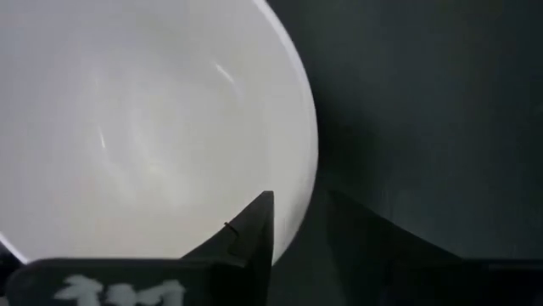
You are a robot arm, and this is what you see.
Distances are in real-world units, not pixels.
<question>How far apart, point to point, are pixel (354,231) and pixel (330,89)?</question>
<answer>Approximately 15.6cm.</answer>
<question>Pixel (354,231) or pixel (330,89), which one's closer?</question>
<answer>Pixel (354,231).</answer>
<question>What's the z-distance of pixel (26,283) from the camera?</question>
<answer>Approximately 3.5cm.</answer>
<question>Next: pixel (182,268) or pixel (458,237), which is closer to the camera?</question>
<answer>Pixel (182,268).</answer>
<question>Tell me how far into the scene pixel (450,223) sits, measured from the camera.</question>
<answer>Approximately 20.6cm.</answer>
